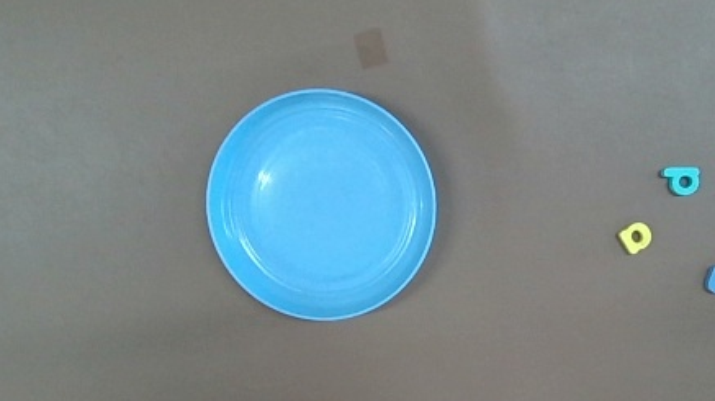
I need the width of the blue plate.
around 19.8 cm
